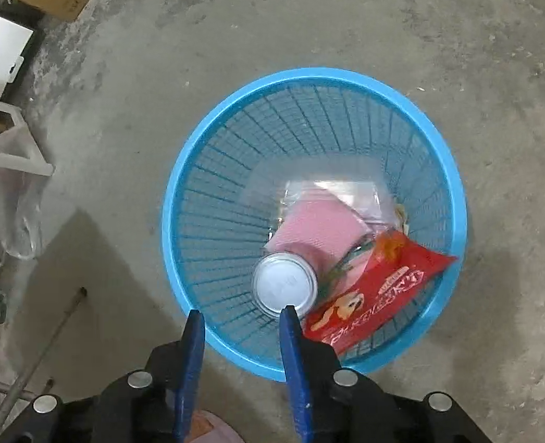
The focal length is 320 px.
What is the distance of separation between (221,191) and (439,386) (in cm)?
37.0

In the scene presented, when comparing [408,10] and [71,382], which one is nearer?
[408,10]

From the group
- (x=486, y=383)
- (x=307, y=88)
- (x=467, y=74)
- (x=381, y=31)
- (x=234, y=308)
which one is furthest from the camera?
(x=381, y=31)

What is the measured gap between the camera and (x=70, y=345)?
2.169 ft

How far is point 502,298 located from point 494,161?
17.5cm

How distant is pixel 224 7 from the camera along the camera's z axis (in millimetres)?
555

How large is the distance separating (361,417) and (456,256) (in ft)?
0.467

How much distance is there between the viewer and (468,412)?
0.319 m

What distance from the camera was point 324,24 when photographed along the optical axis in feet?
1.519

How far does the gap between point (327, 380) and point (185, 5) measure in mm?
789

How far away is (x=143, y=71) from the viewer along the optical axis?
630 millimetres

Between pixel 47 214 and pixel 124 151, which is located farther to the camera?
pixel 47 214

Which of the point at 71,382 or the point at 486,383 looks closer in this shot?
the point at 486,383

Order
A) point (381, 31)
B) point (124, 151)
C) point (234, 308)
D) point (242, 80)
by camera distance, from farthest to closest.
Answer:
point (124, 151), point (242, 80), point (381, 31), point (234, 308)

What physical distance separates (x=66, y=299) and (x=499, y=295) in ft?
2.930

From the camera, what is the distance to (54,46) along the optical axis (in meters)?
0.898

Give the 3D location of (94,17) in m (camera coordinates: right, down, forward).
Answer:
(-0.564, -0.697, 0.789)

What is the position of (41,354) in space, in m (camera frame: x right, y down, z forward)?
(-0.434, 0.250, 0.453)

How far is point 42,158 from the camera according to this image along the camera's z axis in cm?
77.7

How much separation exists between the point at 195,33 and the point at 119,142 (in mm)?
289

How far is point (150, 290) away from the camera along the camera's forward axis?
0.554 metres

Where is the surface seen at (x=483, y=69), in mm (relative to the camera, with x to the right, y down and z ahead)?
(313, -224, 355)

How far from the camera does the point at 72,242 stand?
677 millimetres
